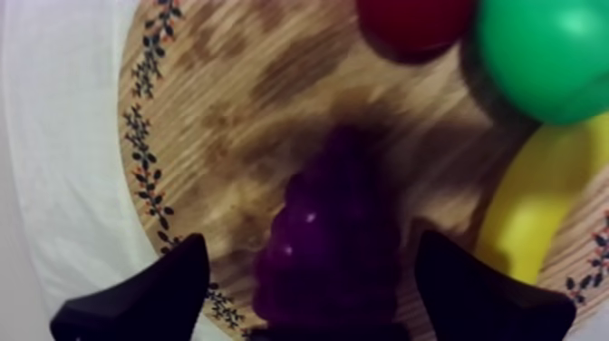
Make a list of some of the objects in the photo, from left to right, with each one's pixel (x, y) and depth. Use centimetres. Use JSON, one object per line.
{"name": "round wooden plate", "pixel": [222, 102], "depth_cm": 19.0}
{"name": "purple toy grapes", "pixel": [329, 258], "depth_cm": 14.3}
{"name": "red plastic ball", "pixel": [406, 27], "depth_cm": 12.3}
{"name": "yellow toy banana", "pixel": [543, 183], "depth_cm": 11.8}
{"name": "green plastic ball", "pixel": [550, 58], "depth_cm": 8.9}

